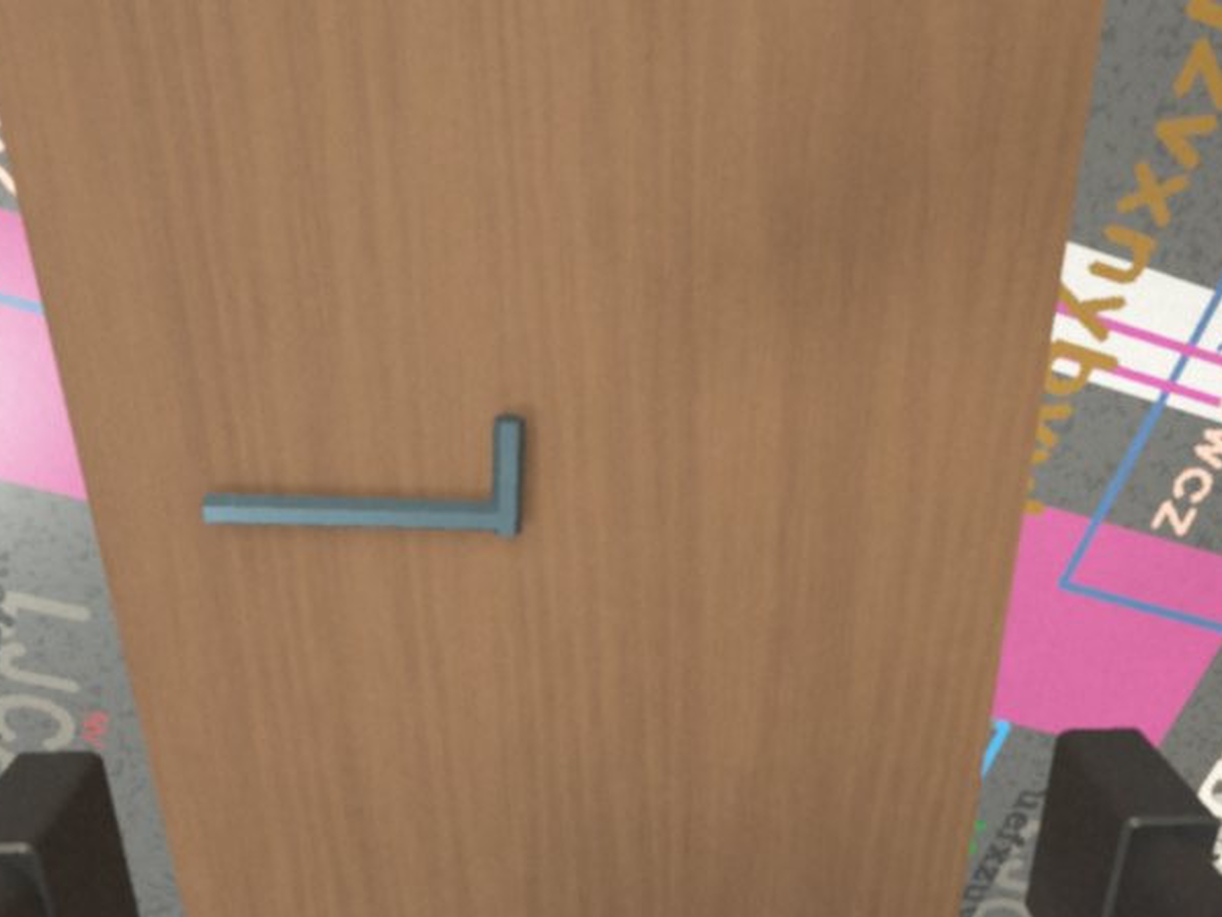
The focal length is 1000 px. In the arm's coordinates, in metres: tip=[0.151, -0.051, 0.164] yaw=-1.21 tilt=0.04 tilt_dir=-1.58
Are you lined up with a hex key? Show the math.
Hex key: at (396, 511)
Spot straight below the gripper: (555, 448)
Error right in the picture ≈ -0.035 m
Error up in the picture ≈ -0.011 m
Picture right, in the arm's axes = (cos(yaw), sin(yaw)) = (cos(-1.21), sin(-1.21)) = (0.353, -0.936)
Picture up, in the arm's axes = (-sin(yaw), cos(yaw)) = (0.936, 0.353)
Move = error right × picture right + error up × picture up = -0.035 × (0.353, -0.936) + (-0.011) × (0.936, 0.353) = (-0.023, 0.029) m
Target = tip + move = (0.151, -0.051) + (-0.023, 0.029) = (0.128, -0.022) m
Length of the move = √((-0.023)² + 0.029²) = 0.037 m
Lined up (within 0.02 m)? 0.037 ≥ 0.02, so no
